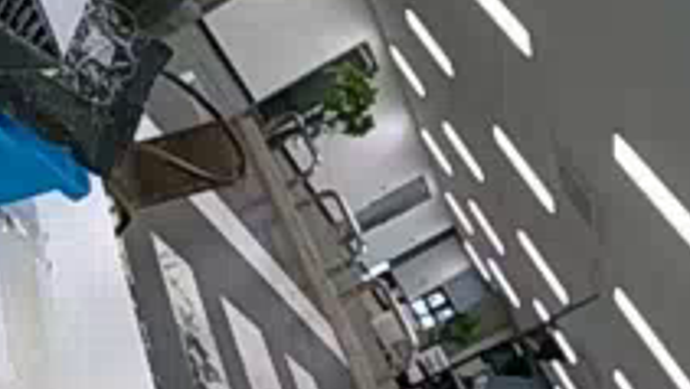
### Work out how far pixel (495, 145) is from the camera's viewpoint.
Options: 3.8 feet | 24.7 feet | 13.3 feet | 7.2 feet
24.7 feet

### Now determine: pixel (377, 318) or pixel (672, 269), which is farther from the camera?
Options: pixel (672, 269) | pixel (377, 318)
pixel (377, 318)

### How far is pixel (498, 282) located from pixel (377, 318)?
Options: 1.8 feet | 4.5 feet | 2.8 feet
4.5 feet

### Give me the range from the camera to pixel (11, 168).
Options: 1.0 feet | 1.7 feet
1.7 feet

